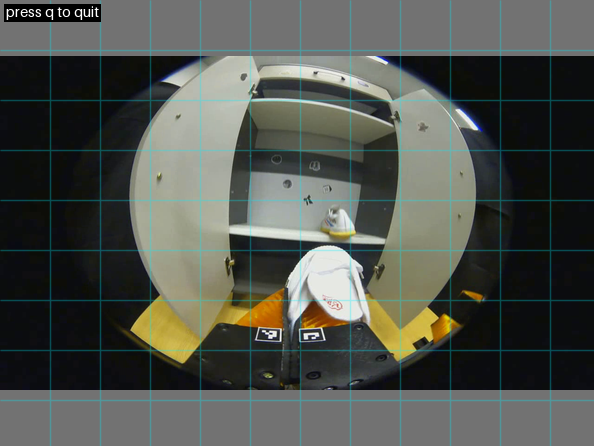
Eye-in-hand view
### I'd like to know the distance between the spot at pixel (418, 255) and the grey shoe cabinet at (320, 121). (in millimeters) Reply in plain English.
Best guess: 559 millimeters.

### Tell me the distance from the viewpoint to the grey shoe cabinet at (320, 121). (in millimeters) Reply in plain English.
About 408 millimeters from the camera.

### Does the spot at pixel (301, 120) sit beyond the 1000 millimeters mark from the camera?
no

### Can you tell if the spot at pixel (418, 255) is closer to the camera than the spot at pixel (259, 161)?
yes

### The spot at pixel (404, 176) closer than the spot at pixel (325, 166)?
yes

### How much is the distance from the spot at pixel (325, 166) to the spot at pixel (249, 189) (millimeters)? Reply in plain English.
338 millimeters

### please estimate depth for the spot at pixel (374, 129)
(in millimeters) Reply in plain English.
That's 364 millimeters.

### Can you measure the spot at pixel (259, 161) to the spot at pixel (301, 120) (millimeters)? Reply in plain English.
About 256 millimeters, straight-line.

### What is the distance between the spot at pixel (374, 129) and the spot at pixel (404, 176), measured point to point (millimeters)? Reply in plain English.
roughly 249 millimeters

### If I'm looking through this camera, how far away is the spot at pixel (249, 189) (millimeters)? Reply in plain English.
It's roughly 590 millimeters from the lens.

